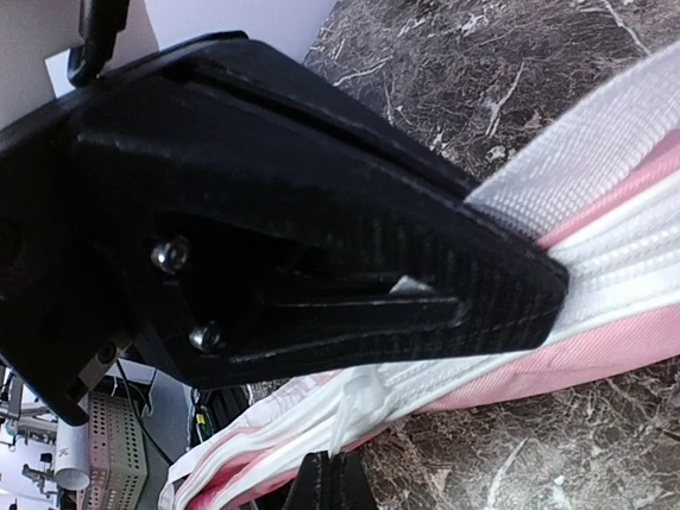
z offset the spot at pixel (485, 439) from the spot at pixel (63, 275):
14.7 cm
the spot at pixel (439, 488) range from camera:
21.9 cm
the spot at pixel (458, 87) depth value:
32.5 cm
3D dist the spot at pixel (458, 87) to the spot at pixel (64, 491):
388.3 cm
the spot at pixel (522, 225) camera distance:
5.9 cm
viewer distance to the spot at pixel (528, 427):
19.2 cm
